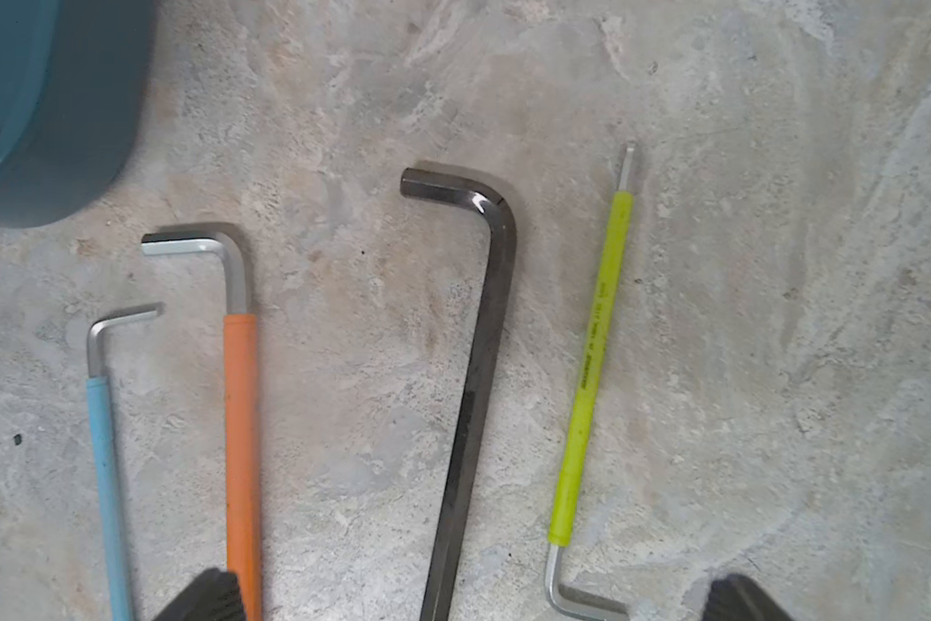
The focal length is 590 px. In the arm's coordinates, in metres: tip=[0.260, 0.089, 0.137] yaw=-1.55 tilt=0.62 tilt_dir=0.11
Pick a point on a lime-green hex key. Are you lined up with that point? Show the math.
Lime-green hex key: pixel (569, 601)
Where the gripper would land if it went straight down: (495, 459)
Error right in the image ≈ 0.026 m
Error up in the image ≈ -0.045 m
Image right, in the arm's axes = (cos(yaw), sin(yaw)) = (cos(-1.55), sin(-1.55)) = (0.021, -1.000)
Image up, in the arm's axes = (-sin(yaw), cos(yaw)) = (1.000, 0.021)
Move = error right × image right + error up × image up = 0.026 × (0.021, -1.000) + (-0.045) × (1.000, 0.021) = (-0.044, -0.027) m
Goal = tip + move = (0.260, 0.089) + (-0.044, -0.027) = (0.216, 0.062) m
Distance to move = √((-0.044)² + (-0.027)²) = 0.052 m
Lined up (within 0.02 m)? 0.052 ≥ 0.02, so no
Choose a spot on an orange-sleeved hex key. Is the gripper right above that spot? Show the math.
Orange-sleeved hex key: pixel (192, 237)
Where the gripper would land if it went straight down: (495, 459)
Error right in the image ≈ -0.117 m
Error up in the image ≈ 0.076 m
Image right, in the arm's axes = (cos(yaw), sin(yaw)) = (cos(-1.55), sin(-1.55)) = (0.021, -1.000)
Image up, in the arm's axes = (-sin(yaw), cos(yaw)) = (1.000, 0.021)
Move = error right × image right + error up × image up = -0.117 × (0.021, -1.000) + 0.076 × (1.000, 0.021) = (0.074, 0.119) m
Goal = tip + move = (0.260, 0.089) + (0.074, 0.119) = (0.334, 0.208) m
Distance to move = √(0.074² + 0.119²) = 0.140 m
Lined up (within 0.02 m)? 0.140 ≥ 0.02, so no
